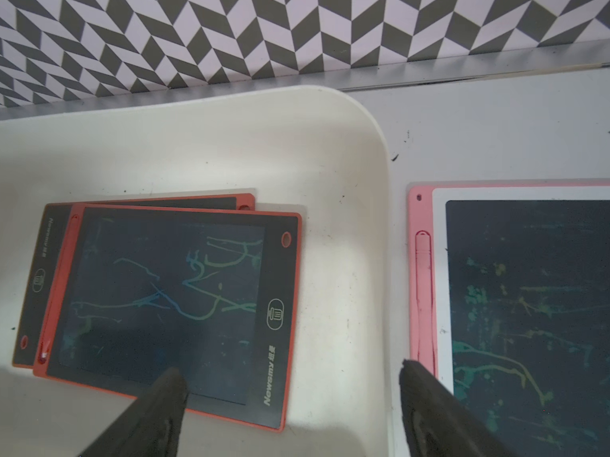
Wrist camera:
approach-axis distance from fingertips to the top tablet near <175, 293> (centimetres) ... 10.7
the top tablet near <175, 293> offset left or right of the jaws (centimetres) ... 7.6 left
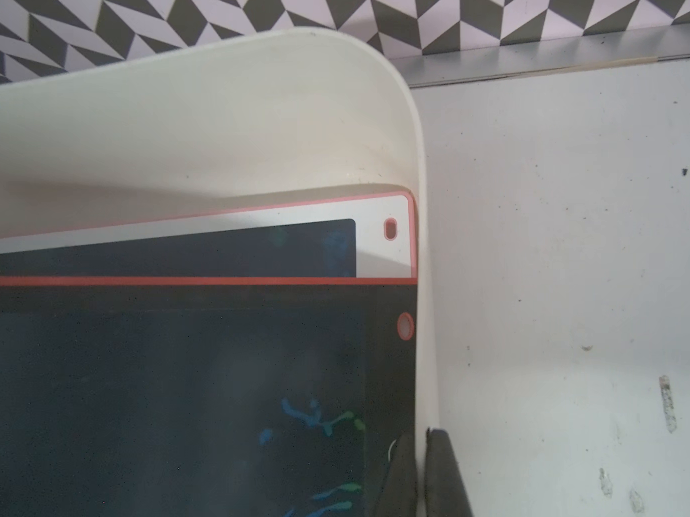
approach-axis distance from fingertips to the pink tablet near <157, 233> (centimetres) ... 9.1
the pink tablet near <157, 233> offset left or right of the jaws (centimetres) ... 11.8 left
